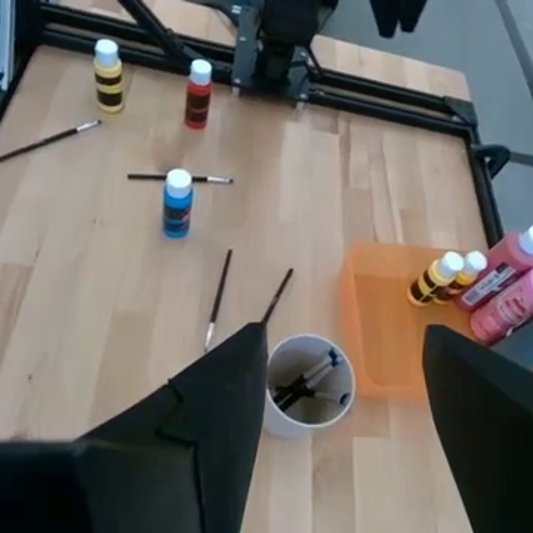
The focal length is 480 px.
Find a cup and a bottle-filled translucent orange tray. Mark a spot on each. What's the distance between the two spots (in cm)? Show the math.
Cup: pixel (302, 350), depth ≈ 46.5 cm
Bottle-filled translucent orange tray: pixel (385, 323), depth ≈ 63.3 cm
Offset across the image ≈ 10.8 cm
Depth offset = 63.3 - 46.5 = 16.8 cm
Straight-line distance = sqrt(offset across the image^2 + depth offset^2) = sqrt(10.8^2 + 16.8^2) = 20.0 cm
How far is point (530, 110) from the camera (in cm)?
256.1
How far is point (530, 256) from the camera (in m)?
0.564
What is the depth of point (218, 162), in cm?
69.1
